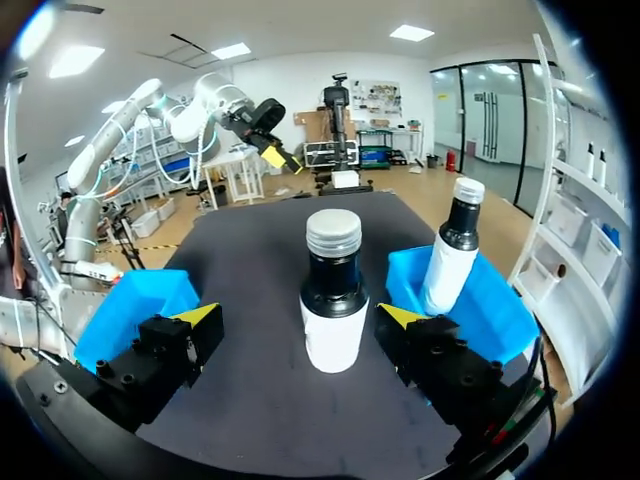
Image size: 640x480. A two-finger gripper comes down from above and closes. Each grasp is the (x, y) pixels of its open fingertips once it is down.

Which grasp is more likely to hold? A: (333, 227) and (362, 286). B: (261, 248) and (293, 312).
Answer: A

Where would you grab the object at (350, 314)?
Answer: [[294, 261], [373, 259]]

